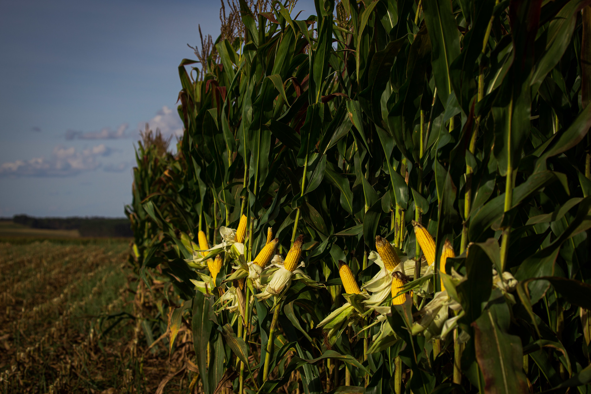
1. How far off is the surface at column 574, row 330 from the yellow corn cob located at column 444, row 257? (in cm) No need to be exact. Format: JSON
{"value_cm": 65}
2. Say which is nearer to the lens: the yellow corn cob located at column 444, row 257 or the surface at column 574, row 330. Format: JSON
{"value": "yellow corn cob located at column 444, row 257"}
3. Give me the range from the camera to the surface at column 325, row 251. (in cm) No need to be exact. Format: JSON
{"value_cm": 156}
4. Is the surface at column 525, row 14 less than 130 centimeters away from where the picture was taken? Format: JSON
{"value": true}
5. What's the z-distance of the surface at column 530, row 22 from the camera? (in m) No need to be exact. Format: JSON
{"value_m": 0.97}
